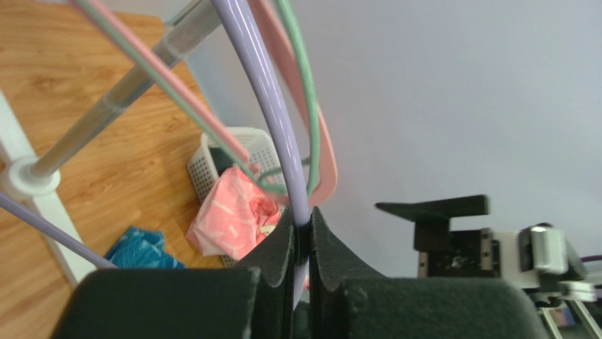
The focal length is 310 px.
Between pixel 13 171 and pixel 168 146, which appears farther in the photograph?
pixel 168 146

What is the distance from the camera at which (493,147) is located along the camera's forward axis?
681 millimetres

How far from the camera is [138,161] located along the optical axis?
591 millimetres

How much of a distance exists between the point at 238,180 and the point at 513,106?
0.60 m

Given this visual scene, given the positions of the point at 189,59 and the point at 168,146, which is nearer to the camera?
the point at 168,146

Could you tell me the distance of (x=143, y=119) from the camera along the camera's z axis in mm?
637

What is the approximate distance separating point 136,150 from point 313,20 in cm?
49.0

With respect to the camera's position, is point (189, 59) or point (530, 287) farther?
point (189, 59)

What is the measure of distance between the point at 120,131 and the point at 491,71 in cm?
76.2

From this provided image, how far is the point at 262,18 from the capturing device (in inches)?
7.34

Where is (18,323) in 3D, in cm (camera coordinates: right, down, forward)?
(-35.4, 18.6, 37.4)

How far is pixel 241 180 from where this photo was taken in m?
0.63

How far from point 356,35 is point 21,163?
65.7cm

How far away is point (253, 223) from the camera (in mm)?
592

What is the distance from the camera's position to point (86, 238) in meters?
0.47

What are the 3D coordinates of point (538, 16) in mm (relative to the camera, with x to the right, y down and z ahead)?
(450, -300, 582)

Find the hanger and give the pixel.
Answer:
(263, 92)

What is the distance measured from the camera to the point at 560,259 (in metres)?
0.27
